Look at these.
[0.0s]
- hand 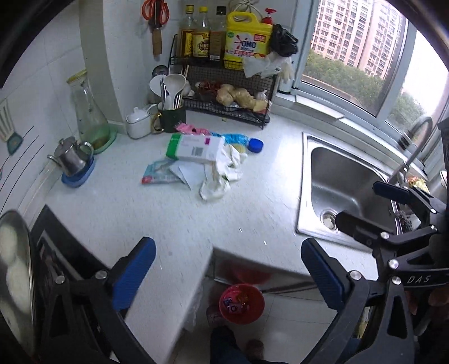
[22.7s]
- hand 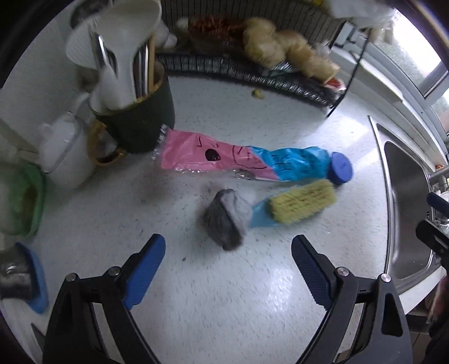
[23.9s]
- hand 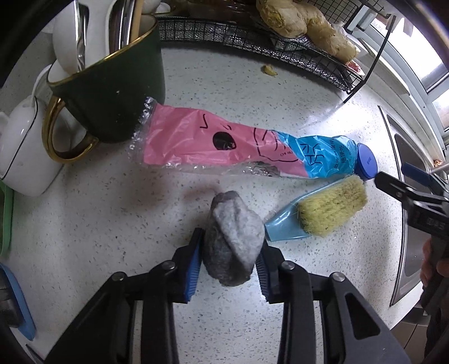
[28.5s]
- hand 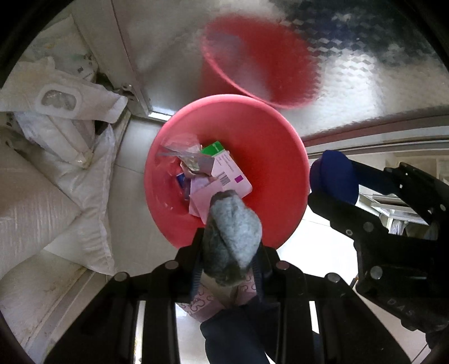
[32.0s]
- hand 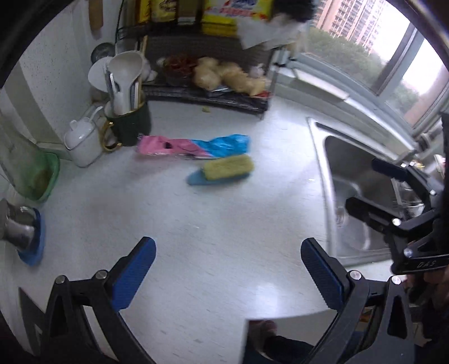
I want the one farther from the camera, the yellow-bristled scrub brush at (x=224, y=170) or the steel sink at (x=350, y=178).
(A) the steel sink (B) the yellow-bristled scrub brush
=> A
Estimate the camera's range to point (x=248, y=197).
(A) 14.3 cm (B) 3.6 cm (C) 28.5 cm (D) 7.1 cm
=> C
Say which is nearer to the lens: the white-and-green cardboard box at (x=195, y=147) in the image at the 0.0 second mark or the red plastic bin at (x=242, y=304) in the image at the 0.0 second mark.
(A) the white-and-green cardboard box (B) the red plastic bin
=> A
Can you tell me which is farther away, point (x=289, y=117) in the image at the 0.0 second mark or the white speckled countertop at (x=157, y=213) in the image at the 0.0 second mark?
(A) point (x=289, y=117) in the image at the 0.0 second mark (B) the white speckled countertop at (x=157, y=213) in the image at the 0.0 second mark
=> A
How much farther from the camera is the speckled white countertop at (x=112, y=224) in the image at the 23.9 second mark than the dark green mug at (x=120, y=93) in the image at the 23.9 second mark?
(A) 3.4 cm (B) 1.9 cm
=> A
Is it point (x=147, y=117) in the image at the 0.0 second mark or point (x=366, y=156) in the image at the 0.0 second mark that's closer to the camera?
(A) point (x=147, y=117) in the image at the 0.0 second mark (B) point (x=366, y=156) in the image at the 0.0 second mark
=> A
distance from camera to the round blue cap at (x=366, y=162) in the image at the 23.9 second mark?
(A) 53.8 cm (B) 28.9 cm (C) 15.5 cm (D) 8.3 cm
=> C
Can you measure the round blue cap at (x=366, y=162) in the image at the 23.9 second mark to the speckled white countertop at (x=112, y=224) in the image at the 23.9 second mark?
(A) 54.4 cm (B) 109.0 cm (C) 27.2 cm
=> C
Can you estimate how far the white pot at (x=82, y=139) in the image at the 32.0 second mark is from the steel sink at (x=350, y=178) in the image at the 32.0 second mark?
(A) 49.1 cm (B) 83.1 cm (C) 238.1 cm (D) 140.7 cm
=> B
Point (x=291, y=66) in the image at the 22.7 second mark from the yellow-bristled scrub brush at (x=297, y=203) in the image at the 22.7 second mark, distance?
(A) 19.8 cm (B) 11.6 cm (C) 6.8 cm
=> A
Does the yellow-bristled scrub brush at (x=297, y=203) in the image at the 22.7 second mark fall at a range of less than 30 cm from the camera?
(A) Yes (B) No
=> A
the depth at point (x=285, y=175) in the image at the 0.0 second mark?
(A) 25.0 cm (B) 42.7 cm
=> B
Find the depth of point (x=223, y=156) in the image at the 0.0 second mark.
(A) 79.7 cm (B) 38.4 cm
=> B
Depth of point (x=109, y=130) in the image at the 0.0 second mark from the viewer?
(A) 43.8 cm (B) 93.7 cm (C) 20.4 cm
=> A
